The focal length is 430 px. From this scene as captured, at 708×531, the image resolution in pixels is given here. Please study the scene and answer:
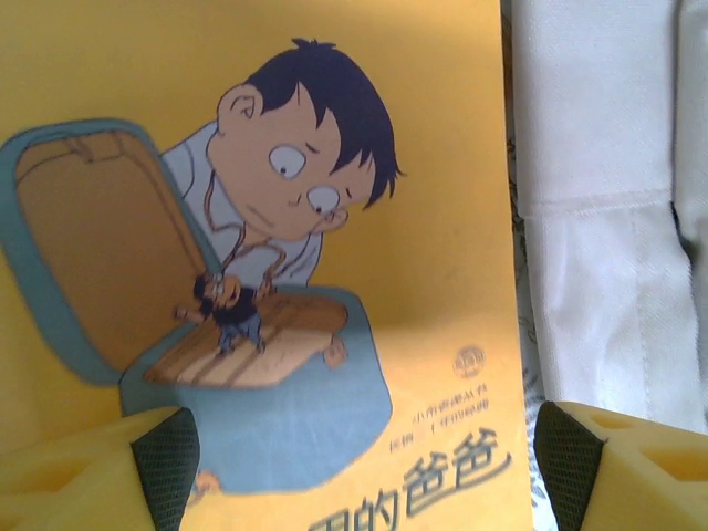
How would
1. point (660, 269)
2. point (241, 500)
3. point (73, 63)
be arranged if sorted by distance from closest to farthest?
point (73, 63)
point (241, 500)
point (660, 269)

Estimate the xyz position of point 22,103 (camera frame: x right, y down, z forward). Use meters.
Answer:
(-0.061, -0.030, 0.078)

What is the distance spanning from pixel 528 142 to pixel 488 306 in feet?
0.154

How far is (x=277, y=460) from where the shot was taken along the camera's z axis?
109 millimetres

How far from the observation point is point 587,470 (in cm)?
7.4

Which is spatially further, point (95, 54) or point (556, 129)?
point (556, 129)

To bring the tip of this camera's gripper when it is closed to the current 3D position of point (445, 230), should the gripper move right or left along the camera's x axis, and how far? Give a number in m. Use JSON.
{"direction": "right", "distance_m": 0.021}

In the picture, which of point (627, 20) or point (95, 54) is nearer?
point (95, 54)

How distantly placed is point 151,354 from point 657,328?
15.5 centimetres

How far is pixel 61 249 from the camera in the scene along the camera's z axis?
0.275ft

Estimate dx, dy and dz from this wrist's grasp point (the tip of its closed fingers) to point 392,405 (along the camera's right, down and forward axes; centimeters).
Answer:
(0.7, 0.3, 2.3)

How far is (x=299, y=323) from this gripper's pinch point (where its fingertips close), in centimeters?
2.8

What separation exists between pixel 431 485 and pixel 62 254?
0.112 meters

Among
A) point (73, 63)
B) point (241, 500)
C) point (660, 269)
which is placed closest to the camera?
point (73, 63)

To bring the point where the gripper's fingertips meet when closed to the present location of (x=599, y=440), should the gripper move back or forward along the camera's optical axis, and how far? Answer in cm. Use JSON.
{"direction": "back", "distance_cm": 2.2}

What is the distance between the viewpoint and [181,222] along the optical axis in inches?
3.57

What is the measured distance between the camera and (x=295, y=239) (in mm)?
100

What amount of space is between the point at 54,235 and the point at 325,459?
8.2 cm

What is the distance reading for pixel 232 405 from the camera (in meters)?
0.102

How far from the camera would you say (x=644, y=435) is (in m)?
0.073

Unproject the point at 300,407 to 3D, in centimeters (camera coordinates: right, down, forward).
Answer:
(-1.4, 3.6, 10.8)

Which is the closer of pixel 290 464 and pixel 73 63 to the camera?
pixel 73 63

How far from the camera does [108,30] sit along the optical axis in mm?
80

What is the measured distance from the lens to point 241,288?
0.098m

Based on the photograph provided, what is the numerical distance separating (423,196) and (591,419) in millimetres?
60

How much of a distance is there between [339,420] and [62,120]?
0.091 m

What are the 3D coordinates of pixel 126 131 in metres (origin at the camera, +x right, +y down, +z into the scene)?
(-0.045, -0.027, 0.084)
